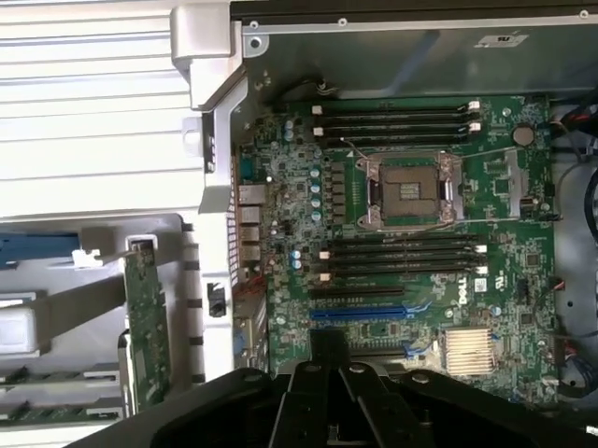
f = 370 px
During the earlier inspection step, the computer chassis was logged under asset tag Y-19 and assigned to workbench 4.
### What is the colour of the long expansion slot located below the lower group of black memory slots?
The long expansion slot is blue.

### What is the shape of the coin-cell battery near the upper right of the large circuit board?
Round, like a disc.

### distance camera the ram @ column 52, row 408
About 37.0cm

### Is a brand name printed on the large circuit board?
Yes, it is.

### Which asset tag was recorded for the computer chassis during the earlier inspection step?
The computer chassis was logged under asset tag Y-19.

